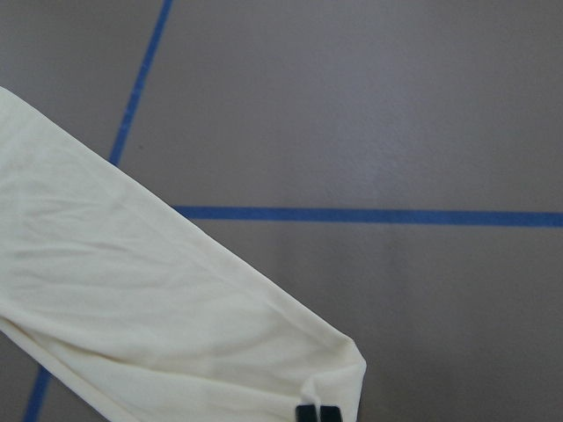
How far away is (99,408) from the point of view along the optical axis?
0.859ft

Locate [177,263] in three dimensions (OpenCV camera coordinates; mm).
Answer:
(-77, 39, 298)

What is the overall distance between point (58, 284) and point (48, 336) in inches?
1.58

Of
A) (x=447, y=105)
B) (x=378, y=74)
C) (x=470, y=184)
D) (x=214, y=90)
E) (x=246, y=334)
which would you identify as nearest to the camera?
(x=246, y=334)

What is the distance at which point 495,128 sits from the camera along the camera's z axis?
12.10 inches

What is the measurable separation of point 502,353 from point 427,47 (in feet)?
0.84

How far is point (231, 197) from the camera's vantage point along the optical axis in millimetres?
319

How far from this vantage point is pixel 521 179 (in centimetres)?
28.5

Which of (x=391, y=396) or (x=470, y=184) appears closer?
(x=391, y=396)

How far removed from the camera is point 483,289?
25.6cm

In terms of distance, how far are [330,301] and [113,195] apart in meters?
0.20

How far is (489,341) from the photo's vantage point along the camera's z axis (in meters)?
0.24

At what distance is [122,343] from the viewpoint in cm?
27.8

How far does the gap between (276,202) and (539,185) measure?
185mm

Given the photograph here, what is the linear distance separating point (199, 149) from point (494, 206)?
23.2cm

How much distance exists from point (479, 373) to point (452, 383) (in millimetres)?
17

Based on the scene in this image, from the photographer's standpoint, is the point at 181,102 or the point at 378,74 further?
the point at 181,102

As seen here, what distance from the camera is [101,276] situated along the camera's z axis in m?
0.31

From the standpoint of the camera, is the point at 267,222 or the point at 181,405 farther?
the point at 267,222

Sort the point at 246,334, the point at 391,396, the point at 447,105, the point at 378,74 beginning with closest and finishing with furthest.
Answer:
the point at 391,396, the point at 246,334, the point at 447,105, the point at 378,74

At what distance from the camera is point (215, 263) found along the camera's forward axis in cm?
29.1

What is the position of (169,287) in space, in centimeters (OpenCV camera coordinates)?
(-8.1, 5.6, 29.2)

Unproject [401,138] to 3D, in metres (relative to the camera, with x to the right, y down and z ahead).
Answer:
(0.093, -0.056, 0.317)
